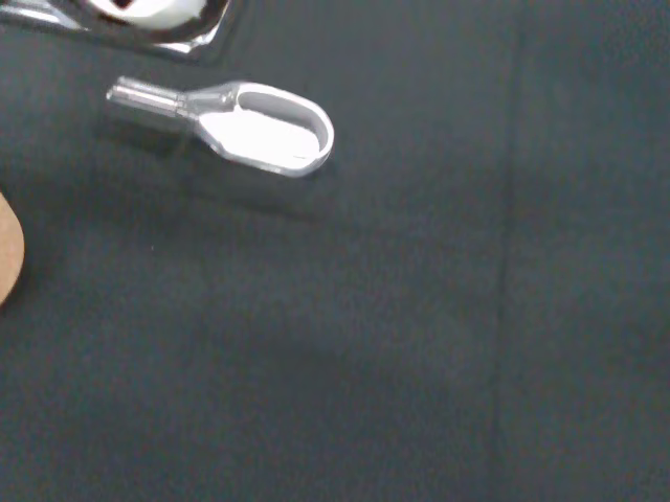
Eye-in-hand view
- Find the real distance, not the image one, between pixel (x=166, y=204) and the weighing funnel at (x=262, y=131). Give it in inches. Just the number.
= 2.2
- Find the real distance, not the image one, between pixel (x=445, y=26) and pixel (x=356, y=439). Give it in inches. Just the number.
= 9.1
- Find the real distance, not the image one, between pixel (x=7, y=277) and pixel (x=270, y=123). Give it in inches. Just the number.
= 5.0
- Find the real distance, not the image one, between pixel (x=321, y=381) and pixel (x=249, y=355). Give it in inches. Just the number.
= 1.2
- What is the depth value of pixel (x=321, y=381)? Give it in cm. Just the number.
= 24.6
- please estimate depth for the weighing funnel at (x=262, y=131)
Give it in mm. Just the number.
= 294
